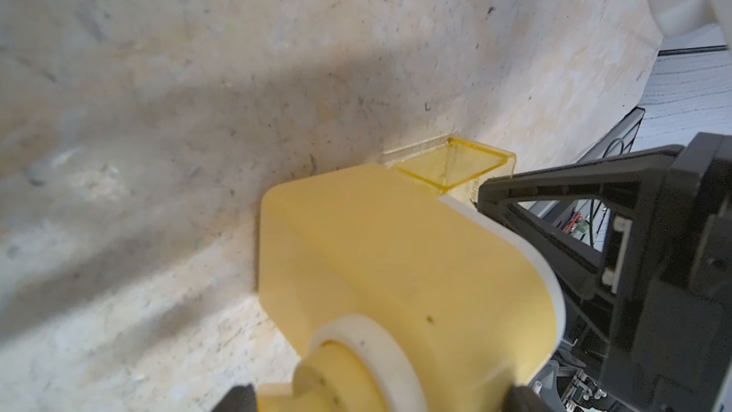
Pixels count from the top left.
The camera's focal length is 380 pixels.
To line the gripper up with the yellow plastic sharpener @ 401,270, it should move 0.9 centimeters to the right and 2.7 centimeters up.
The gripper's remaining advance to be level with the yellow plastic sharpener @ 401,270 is 0.9 centimeters.
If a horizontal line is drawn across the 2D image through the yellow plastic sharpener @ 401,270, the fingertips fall below it.
